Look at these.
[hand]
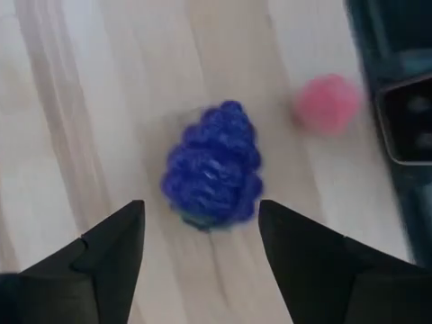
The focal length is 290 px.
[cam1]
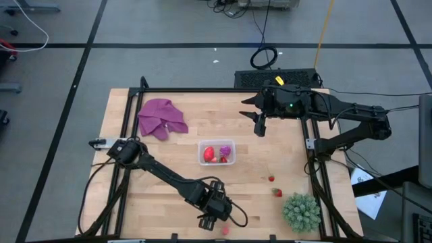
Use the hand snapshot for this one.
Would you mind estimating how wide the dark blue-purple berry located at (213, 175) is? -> ~4.7 centimeters.
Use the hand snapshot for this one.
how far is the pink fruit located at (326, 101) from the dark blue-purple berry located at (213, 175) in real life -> ~7.1 centimeters.
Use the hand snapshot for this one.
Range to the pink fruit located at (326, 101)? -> ~14.4 centimeters.
